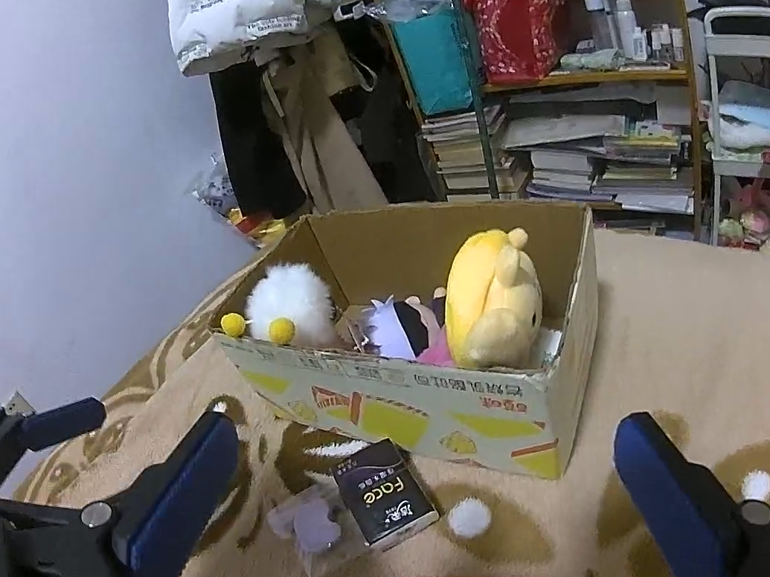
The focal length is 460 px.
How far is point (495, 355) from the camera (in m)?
0.201
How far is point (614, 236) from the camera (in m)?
0.438
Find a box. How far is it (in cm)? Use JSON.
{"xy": [509, 421], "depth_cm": 22.8}
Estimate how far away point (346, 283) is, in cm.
43.2
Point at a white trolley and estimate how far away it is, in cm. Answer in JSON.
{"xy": [719, 44], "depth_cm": 55.8}
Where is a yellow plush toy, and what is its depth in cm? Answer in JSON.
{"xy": [492, 293], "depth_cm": 21.1}
